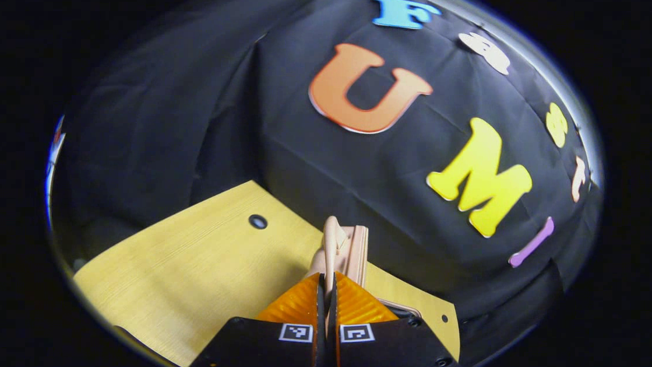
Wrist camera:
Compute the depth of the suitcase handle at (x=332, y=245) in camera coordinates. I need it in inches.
approx. 5.0 inches
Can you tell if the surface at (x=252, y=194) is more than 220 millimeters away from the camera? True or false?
true
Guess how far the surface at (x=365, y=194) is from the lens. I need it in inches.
approx. 18.8 inches
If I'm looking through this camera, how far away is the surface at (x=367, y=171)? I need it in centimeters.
approx. 45.9 centimeters
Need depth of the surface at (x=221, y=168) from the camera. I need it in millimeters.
approx. 548 millimeters
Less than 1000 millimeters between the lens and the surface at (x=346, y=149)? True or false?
true
